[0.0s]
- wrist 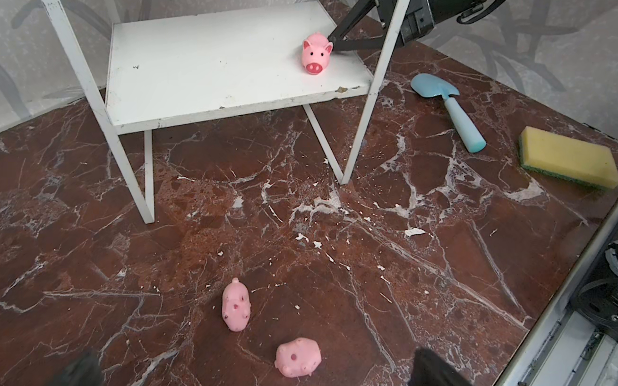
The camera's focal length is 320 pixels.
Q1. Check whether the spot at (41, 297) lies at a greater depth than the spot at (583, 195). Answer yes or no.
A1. no

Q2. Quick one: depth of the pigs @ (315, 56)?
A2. 35 centimetres

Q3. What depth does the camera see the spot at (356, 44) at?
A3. 37 centimetres

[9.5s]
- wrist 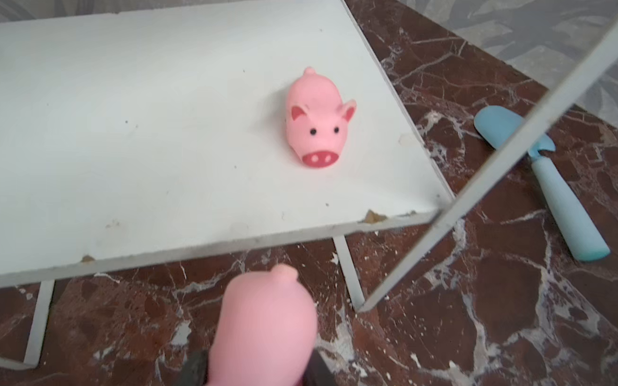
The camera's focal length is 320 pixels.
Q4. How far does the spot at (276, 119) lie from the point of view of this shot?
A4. 18 centimetres

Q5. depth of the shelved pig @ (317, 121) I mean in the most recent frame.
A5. 15 centimetres

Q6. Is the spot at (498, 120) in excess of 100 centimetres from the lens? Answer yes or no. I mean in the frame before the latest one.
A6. no

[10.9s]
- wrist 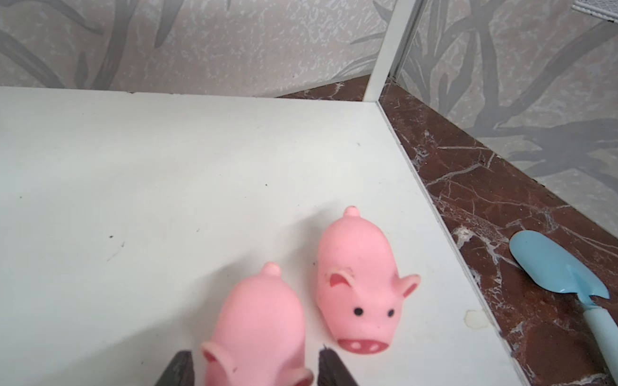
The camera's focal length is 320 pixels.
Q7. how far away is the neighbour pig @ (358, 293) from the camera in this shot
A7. 11 centimetres

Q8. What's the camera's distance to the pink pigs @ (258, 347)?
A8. 9 centimetres

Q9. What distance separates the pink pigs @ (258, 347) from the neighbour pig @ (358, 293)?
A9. 4 centimetres

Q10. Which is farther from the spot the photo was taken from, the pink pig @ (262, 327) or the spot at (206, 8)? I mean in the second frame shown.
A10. the spot at (206, 8)

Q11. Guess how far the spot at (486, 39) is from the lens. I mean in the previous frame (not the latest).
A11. 61 centimetres

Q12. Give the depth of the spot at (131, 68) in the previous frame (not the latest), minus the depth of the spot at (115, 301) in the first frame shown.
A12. -15 centimetres

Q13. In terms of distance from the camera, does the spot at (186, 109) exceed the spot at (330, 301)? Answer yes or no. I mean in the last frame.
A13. yes

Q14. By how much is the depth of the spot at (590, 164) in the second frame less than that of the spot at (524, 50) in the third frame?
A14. 11 centimetres

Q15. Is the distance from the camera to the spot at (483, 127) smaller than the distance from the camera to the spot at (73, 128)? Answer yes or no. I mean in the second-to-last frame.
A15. no

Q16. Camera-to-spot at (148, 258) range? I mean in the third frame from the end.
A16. 38 centimetres

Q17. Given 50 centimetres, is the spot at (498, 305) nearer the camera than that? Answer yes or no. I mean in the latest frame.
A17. yes

